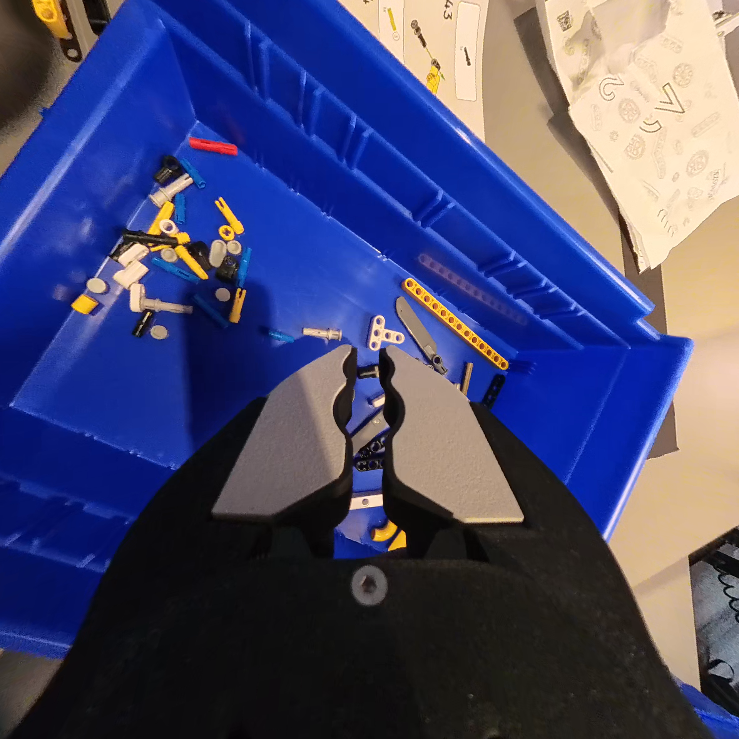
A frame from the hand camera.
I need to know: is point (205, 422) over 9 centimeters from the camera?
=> yes
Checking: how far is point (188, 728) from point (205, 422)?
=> approx. 16.8 centimeters
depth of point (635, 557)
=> approx. 30.7 centimeters
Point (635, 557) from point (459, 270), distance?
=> approx. 34.5 centimeters
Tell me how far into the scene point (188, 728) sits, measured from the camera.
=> approx. 3.7 centimeters
